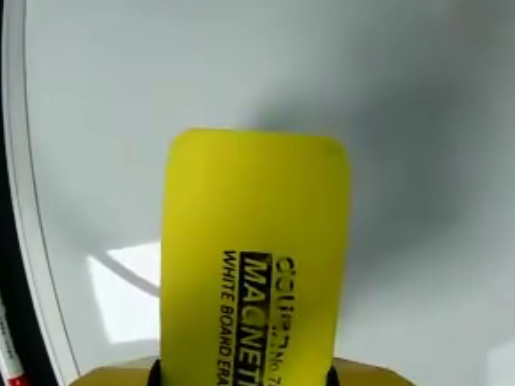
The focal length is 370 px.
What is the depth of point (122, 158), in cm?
17.7
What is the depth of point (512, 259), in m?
0.173
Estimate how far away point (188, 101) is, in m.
0.175
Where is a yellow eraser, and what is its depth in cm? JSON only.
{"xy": [255, 202], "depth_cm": 8.9}
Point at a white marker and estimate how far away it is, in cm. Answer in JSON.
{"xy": [11, 369], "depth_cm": 18.3}
